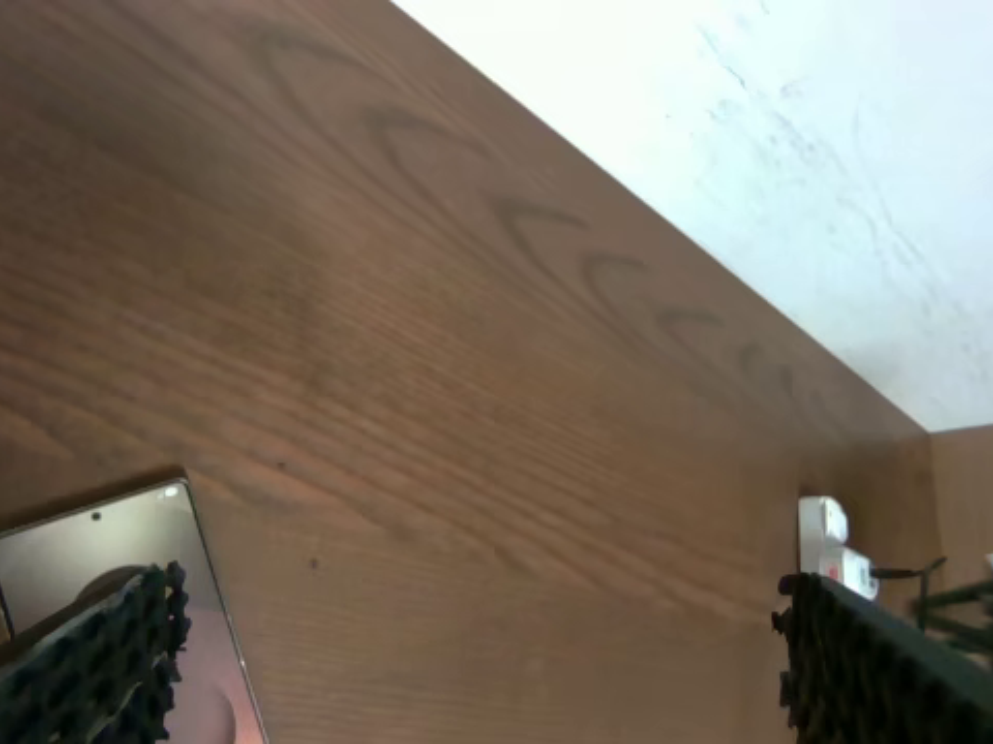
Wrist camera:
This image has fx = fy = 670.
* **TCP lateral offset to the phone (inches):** left by 6.9
